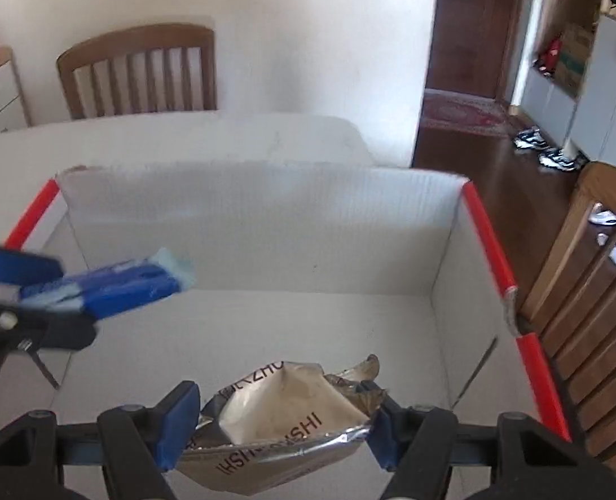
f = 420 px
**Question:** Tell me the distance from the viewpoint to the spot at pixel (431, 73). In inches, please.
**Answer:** 105.2

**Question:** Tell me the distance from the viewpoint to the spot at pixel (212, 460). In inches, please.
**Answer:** 4.6

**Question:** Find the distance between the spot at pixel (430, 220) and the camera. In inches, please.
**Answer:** 10.9

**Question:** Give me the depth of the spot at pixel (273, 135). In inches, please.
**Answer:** 20.5

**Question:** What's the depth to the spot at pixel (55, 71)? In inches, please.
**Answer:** 42.6

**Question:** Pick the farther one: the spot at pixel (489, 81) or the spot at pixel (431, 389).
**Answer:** spot at pixel (489, 81)

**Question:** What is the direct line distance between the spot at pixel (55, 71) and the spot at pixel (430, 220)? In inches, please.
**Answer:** 51.8

